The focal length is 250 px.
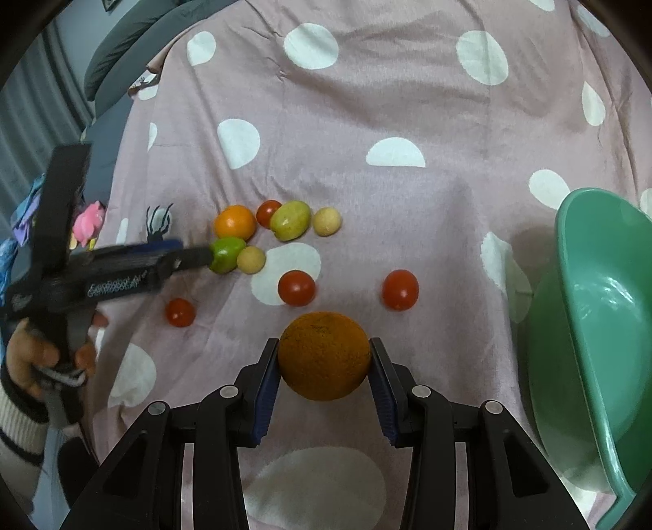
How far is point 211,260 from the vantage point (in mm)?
194

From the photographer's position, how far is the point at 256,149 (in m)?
0.27

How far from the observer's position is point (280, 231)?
0.771ft

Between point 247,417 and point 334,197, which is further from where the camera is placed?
point 334,197

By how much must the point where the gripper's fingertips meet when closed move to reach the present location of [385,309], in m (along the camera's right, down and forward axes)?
(0.042, -0.015, 0.043)

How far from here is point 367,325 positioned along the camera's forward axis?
16.9 cm

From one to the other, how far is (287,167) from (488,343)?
261 mm

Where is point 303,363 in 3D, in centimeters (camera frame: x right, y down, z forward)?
(-0.9, 3.5, 10.0)

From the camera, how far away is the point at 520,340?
0.10 m

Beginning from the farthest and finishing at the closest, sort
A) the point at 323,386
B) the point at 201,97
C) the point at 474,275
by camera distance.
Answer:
the point at 201,97, the point at 474,275, the point at 323,386

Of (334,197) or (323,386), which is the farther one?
(334,197)

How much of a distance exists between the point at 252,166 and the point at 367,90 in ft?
0.54

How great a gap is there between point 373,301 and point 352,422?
0.286ft

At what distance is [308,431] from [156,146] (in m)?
0.40

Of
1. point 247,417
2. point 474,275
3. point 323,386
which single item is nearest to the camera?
point 247,417

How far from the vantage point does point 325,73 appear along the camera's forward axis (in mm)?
217

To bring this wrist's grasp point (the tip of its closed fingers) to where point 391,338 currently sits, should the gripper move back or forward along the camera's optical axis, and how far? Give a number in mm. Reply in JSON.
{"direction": "forward", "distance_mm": 27}

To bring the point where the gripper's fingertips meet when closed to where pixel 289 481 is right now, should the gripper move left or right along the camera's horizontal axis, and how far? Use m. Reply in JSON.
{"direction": "left", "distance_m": 0.019}

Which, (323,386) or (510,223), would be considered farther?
(510,223)

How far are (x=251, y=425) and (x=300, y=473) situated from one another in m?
0.07

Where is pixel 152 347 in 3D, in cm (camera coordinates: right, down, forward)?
(-16.2, 6.3, 18.9)

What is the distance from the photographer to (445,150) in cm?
24.4

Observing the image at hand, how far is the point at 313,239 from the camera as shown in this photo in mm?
240

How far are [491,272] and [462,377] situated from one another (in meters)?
0.07

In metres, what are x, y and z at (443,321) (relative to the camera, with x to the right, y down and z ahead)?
(0.075, 0.026, 0.144)

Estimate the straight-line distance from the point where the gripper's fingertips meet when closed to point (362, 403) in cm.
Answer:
4.2

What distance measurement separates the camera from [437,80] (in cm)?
19.1
